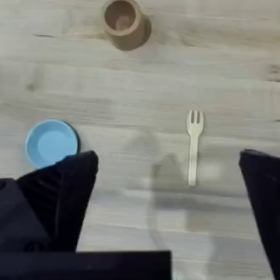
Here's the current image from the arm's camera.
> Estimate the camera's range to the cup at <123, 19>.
Roughly 46.9 centimeters from the viewpoint.
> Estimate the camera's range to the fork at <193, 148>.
Roughly 46.5 centimeters from the viewpoint.
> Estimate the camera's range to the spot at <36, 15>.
Roughly 51.1 centimeters from the viewpoint.
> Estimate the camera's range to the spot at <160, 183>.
Roughly 47.0 centimeters from the viewpoint.
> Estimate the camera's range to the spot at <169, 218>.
Roughly 46.5 centimeters from the viewpoint.
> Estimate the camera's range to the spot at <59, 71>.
Roughly 50.0 centimeters from the viewpoint.
